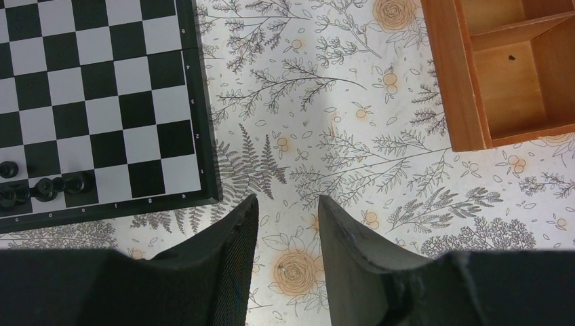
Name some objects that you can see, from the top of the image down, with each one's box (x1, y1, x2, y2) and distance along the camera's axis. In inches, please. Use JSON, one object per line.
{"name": "black and white chessboard", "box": [0, 0, 218, 233], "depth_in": 10.5}
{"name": "wooden box", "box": [422, 0, 575, 151], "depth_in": 10.6}
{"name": "black chess piece", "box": [0, 161, 19, 179], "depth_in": 10.4}
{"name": "black chess piece", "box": [53, 173, 92, 194], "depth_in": 10.2}
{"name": "black chess piece", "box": [14, 178, 58, 202], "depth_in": 9.1}
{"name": "black chess piece", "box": [0, 185, 17, 208], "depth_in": 10.1}

